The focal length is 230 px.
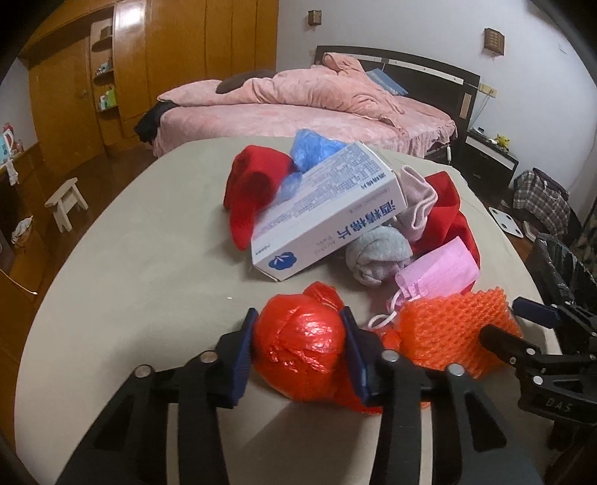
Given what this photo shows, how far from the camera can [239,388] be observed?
70mm

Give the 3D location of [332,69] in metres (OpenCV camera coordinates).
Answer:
(0.233, -1.262, 1.169)

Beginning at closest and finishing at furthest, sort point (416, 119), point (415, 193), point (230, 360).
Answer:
point (230, 360) < point (415, 193) < point (416, 119)

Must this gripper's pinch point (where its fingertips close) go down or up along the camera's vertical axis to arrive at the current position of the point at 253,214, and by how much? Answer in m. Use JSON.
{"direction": "up", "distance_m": 0.061}

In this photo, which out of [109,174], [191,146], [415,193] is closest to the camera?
[415,193]

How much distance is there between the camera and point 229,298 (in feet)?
0.503

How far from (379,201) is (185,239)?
0.167 m

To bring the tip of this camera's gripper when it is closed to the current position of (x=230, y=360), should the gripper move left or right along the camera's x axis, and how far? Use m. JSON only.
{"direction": "left", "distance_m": 0.025}

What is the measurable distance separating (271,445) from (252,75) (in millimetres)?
1405

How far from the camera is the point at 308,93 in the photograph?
842 mm

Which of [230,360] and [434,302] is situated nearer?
[230,360]

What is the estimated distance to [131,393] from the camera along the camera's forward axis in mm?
50

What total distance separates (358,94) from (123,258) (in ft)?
3.460

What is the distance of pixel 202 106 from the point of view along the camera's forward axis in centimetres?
100.9

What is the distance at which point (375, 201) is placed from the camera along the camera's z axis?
0.125 meters

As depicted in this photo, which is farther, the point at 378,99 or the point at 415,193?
the point at 378,99

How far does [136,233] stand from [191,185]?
0.100 meters

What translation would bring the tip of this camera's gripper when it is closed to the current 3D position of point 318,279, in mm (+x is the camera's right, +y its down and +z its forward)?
(15, -16, 38)

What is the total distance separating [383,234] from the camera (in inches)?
5.45

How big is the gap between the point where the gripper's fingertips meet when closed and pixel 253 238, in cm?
6.1

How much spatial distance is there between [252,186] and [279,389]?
0.363 feet

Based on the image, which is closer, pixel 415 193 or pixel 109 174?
pixel 415 193

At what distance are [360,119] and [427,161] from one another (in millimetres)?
563

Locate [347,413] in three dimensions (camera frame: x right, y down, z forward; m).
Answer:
(0.027, 0.088, 0.101)

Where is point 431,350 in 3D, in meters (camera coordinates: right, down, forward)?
(0.072, 0.052, 0.101)

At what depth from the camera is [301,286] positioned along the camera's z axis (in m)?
0.163

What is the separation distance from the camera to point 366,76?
42.63 inches
